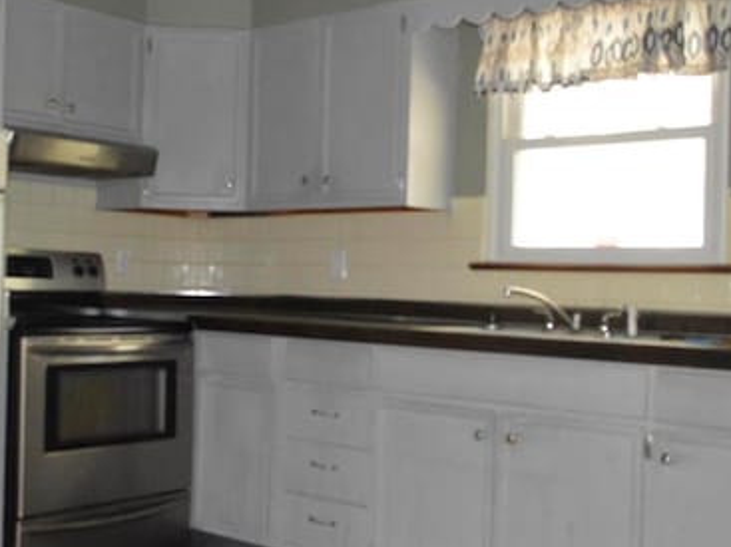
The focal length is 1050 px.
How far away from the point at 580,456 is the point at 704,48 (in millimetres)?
1406

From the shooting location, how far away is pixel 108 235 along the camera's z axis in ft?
15.6

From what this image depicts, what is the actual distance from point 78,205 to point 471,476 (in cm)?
227

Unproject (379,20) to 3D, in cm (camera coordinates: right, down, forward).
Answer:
(6, -101, 418)

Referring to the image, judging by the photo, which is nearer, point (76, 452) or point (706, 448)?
point (706, 448)

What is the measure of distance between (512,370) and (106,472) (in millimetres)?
1595

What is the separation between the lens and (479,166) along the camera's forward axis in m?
4.23

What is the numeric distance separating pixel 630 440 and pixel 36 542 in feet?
6.75

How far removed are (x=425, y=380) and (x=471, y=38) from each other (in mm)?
1557

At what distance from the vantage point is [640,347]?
2.96 meters

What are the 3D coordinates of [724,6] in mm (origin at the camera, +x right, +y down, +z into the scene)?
(1156, -861, 3401)

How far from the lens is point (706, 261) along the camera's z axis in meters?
3.63

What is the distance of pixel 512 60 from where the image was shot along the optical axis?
13.0 ft

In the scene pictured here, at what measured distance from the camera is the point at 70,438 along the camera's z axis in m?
3.77

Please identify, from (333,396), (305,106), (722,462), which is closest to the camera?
(722,462)

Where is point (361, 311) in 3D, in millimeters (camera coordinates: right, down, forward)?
(-18, 163, 4527)

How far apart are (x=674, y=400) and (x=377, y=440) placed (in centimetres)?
107

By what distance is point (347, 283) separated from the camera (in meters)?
4.61

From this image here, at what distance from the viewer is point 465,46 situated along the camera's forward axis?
4.28 metres

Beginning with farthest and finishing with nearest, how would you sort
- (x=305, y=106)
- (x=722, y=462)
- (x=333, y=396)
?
(x=305, y=106) → (x=333, y=396) → (x=722, y=462)

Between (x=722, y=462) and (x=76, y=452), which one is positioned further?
(x=76, y=452)

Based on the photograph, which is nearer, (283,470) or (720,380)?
(720,380)

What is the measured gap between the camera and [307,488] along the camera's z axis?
149 inches
